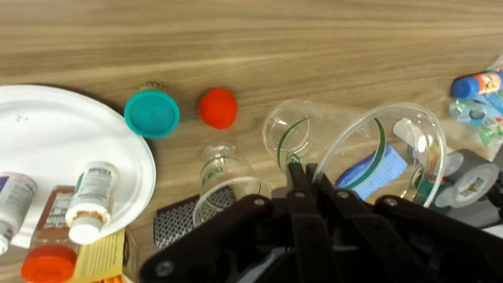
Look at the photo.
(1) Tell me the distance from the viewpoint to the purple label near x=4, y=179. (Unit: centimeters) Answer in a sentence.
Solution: The depth of the purple label near x=4, y=179 is 30.9 centimeters.
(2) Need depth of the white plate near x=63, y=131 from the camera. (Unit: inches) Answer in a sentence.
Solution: In camera coordinates, the white plate near x=63, y=131 has a depth of 12.4 inches.
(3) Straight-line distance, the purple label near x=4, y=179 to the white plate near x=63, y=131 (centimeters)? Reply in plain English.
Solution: Straight-line distance, the purple label near x=4, y=179 to the white plate near x=63, y=131: 8.0 centimeters.
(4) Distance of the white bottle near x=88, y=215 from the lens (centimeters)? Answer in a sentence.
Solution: In this image, the depth of the white bottle near x=88, y=215 is roughly 28.4 centimeters.
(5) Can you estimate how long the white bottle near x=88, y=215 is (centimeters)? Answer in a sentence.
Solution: The true length of the white bottle near x=88, y=215, not its pixel size, is 9.7 centimeters.
